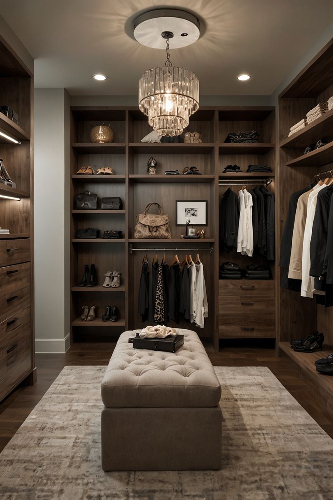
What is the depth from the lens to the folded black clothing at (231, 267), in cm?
450.0
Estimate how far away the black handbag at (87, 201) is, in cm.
457.8
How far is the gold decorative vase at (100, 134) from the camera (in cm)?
451.2
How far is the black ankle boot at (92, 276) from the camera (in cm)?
470.3
